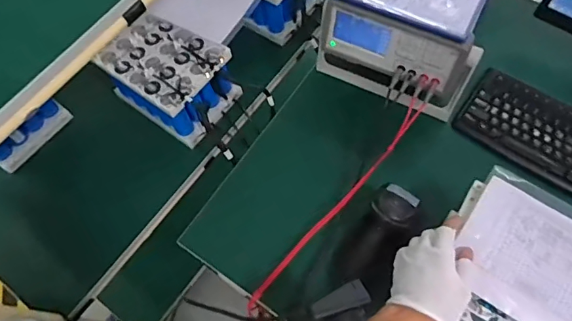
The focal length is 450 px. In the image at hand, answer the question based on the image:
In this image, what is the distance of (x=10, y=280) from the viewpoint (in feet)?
3.128

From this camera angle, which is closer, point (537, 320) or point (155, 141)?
point (537, 320)

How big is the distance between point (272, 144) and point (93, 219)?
523mm

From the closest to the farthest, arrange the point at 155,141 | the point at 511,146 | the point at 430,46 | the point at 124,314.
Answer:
1. the point at 430,46
2. the point at 511,146
3. the point at 155,141
4. the point at 124,314

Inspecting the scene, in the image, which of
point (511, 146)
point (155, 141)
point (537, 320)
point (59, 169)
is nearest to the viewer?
point (537, 320)

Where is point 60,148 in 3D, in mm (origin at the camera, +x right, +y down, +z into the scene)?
(-507, -29, 1031)

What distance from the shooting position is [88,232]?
41.68 inches

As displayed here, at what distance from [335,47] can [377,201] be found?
0.281m

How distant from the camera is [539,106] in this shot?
78.9 cm

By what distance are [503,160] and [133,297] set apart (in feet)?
3.306

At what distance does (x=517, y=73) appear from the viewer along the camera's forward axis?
2.975 feet

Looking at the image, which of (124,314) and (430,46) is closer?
(430,46)

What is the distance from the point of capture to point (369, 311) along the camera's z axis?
56.5 centimetres

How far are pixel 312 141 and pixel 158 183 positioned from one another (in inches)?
20.72

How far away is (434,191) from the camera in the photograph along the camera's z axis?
0.792m

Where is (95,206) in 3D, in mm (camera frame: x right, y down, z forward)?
(-447, 106, 1083)

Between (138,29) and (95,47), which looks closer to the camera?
(95,47)

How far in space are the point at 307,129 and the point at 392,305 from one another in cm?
37.2

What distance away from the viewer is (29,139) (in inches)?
38.71

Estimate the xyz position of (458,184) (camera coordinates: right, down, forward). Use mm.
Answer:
(303, 41, 794)

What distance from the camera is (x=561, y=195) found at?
75.3 cm

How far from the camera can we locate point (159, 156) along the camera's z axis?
1.165 meters

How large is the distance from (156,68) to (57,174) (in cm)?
36.5
